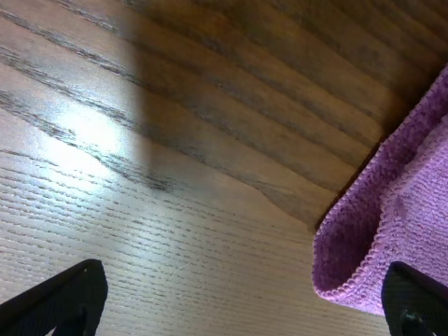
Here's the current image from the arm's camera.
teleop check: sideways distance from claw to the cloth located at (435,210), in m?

0.081 m right

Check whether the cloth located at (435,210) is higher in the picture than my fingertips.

yes

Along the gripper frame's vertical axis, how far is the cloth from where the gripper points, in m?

0.002 m up

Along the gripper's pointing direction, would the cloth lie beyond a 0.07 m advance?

no

